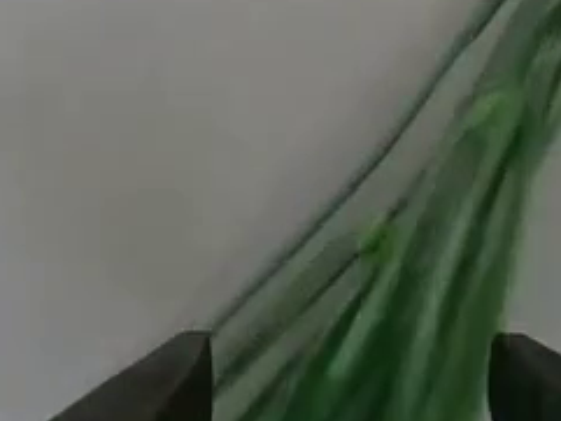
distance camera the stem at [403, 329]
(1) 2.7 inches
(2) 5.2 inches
(2) 5.2 inches
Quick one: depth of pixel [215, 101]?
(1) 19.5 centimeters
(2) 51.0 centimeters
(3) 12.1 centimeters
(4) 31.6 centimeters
(3) 12.1 centimeters
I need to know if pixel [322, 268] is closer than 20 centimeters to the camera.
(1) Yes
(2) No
(1) Yes
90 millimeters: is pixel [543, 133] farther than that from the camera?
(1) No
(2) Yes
(2) Yes
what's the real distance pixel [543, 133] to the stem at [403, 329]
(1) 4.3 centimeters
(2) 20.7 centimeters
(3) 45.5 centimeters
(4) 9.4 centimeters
(1) 4.3 centimeters
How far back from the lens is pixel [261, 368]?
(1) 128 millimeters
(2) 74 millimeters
(1) 128 millimeters
